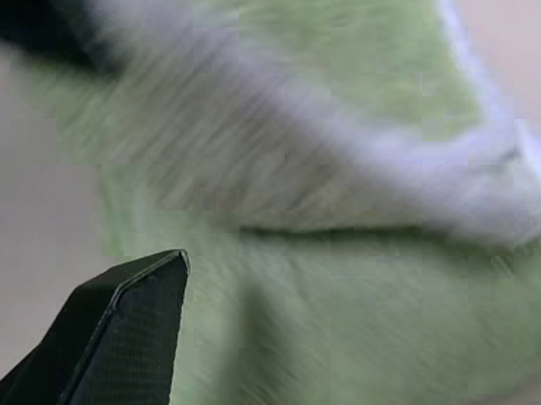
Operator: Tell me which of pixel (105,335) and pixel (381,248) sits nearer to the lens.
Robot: Pixel (105,335)
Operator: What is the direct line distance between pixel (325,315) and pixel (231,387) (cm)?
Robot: Approximately 2.7 centimetres
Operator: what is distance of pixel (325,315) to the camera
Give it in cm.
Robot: Approximately 12.6 centimetres
